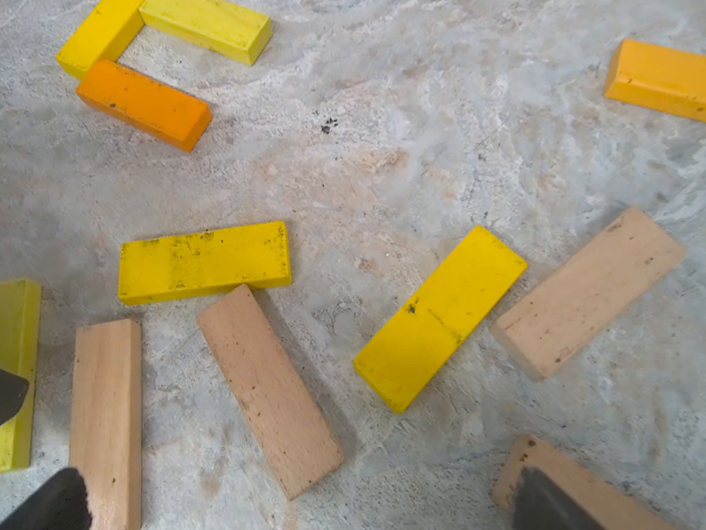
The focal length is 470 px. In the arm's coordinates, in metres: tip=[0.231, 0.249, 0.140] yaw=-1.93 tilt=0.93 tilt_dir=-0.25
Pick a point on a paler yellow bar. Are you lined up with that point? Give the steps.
Paler yellow bar: pixel (171, 268)
Where the gripper would land if it went straight down: (333, 480)
Offset right in the picture ≈ -0.082 m
Offset up in the picture ≈ 0.091 m
Picture right, in the arm's axes = (cos(yaw), sin(yaw)) = (cos(-1.93), sin(-1.93)) = (-0.352, -0.936)
Picture up, in the arm's axes = (-sin(yaw), cos(yaw)) = (0.936, -0.352)
Move = offset right × picture right + offset up × picture up = -0.082 × (-0.352, -0.936) + 0.091 × (0.936, -0.352) = (0.114, 0.045) m
New position = tip + move = (0.231, 0.249) + (0.114, 0.045) = (0.345, 0.294) m
Distance to move = √(0.114² + 0.045²) = 0.123 m
Lined up (within 0.02 m)? 0.123 ≥ 0.02, so no
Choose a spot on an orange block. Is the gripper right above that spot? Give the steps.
Orange block: pixel (153, 106)
Where the gripper would land if it went straight down: (333, 480)
Offset right in the picture ≈ -0.106 m
Offset up in the picture ≈ 0.190 m
Picture right, in the arm's axes = (cos(yaw), sin(yaw)) = (cos(-1.93), sin(-1.93)) = (-0.352, -0.936)
Picture up, in the arm's axes = (-sin(yaw), cos(yaw)) = (0.936, -0.352)
Move = offset right × picture right + offset up × picture up = -0.106 × (-0.352, -0.936) + 0.190 × (0.936, -0.352) = (0.215, 0.032) m
New position = tip + move = (0.231, 0.249) + (0.215, 0.032) = (0.446, 0.281) m
Distance to move = √(0.215² + 0.032²) = 0.217 m
Lined up (within 0.02 m)? 0.217 ≥ 0.02, so no
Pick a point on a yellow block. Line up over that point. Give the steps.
Yellow block: pixel (457, 297)
Where the gripper would land if it went straight down: (333, 480)
Offset right in the picture ≈ 0.061 m
Offset up in the picture ≈ 0.072 m
Picture right, in the arm's axes = (cos(yaw), sin(yaw)) = (cos(-1.93), sin(-1.93)) = (-0.352, -0.936)
Picture up, in the arm's axes = (-sin(yaw), cos(yaw)) = (0.936, -0.352)
Move = offset right × picture right + offset up × picture up = 0.061 × (-0.352, -0.936) + 0.072 × (0.936, -0.352) = (0.046, -0.082) m
New position = tip + move = (0.231, 0.249) + (0.046, -0.082) = (0.277, 0.167) m
Distance to move = √(0.046² + (-0.082)²) = 0.094 m
Lined up before moving (within 0.02 m)? 0.094 ≥ 0.02, so no
